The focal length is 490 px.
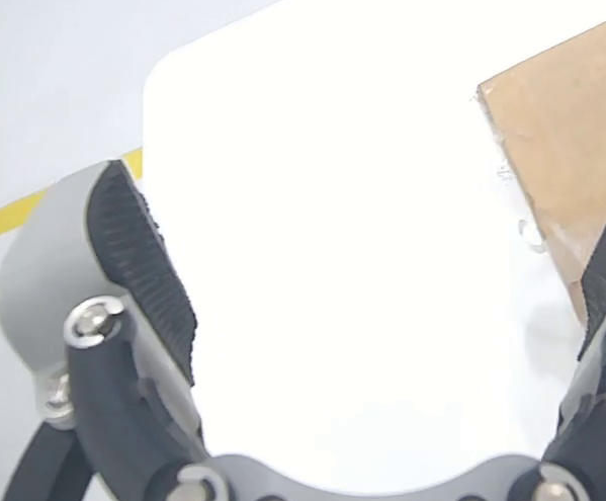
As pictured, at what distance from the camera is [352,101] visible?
46.7 centimetres

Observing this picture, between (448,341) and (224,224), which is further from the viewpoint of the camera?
(224,224)

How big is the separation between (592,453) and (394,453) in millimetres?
361

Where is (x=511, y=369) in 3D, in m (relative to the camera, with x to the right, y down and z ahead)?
(0.158, 0.092, 0.364)

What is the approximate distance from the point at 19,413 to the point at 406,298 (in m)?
1.546

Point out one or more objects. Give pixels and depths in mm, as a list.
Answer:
- bare desk (354, 48): 475 mm

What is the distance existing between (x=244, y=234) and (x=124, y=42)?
1440 mm

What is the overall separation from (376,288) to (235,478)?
0.367 metres

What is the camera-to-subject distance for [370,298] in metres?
0.430

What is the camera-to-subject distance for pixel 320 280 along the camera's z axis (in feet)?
1.498

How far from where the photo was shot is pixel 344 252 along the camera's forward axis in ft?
1.470

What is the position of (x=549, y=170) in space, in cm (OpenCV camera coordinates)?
(11.9, -3.7, 21.8)

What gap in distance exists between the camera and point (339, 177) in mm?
463

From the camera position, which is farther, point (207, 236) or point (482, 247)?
point (207, 236)

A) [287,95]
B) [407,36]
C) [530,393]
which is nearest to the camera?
[530,393]

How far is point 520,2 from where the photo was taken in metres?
0.392

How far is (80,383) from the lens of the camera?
0.086 metres

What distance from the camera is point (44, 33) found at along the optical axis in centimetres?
190.0
